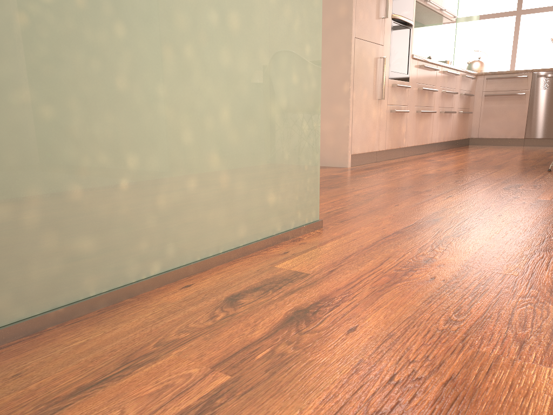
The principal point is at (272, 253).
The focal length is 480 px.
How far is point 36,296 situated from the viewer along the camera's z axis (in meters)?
0.83

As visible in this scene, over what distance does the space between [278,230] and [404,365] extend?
76 centimetres

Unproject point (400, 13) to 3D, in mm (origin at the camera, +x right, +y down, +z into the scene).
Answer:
(1052, -1971, 3915)

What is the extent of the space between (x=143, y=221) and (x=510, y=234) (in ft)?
3.64

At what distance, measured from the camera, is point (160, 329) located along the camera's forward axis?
83 cm

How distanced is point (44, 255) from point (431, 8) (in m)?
5.73

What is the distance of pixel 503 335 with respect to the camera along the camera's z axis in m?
0.79

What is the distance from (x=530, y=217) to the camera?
172 centimetres

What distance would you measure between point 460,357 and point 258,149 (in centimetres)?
77

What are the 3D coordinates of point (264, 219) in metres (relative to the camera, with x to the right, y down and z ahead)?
(-0.02, -0.10, 1.34)

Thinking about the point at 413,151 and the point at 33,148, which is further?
the point at 413,151

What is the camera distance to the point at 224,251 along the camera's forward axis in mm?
1221

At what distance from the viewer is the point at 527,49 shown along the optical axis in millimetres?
9982

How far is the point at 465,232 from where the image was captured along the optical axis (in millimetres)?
1507

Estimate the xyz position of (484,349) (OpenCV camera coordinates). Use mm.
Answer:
(331, 150, 747)

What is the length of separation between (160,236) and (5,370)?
420 mm

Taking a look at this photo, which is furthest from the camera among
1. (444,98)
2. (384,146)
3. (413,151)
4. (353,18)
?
(444,98)

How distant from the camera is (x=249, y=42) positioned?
1.18 meters

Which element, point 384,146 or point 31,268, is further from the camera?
point 384,146

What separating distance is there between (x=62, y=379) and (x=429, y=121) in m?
4.85

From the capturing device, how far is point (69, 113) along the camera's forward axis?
32.5 inches

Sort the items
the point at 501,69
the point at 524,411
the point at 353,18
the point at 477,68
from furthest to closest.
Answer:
the point at 501,69 > the point at 477,68 > the point at 353,18 > the point at 524,411

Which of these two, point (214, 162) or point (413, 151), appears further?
point (413, 151)
